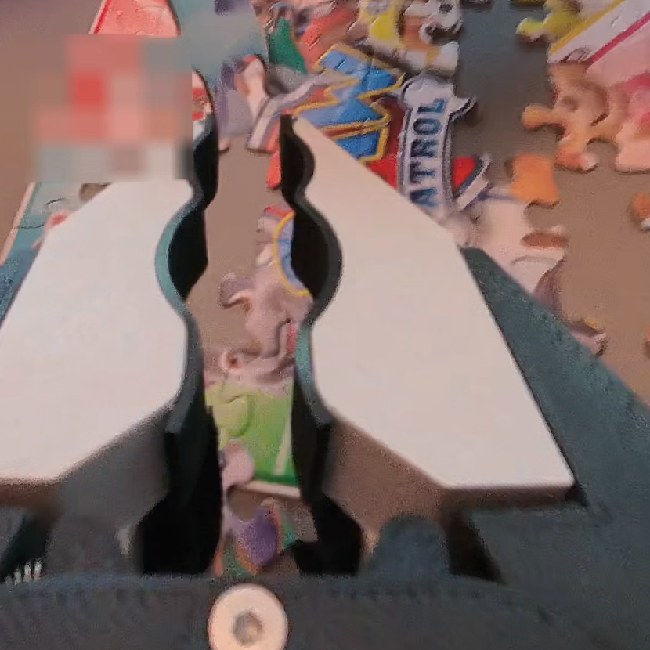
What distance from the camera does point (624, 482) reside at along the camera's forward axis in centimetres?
7.2

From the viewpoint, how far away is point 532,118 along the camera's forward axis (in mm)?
225

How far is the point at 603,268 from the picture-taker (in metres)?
0.208

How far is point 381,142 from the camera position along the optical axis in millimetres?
228

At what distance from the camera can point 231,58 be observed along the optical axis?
118 mm

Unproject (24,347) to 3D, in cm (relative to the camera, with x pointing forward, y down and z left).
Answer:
(7.7, 0.2, 3.8)

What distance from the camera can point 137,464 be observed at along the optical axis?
71 millimetres

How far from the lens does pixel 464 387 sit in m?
0.079

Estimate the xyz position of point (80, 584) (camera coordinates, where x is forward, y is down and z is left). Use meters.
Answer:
(0.056, 0.020, 0.021)

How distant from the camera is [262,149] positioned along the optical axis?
233mm

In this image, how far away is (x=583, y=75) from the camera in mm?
229
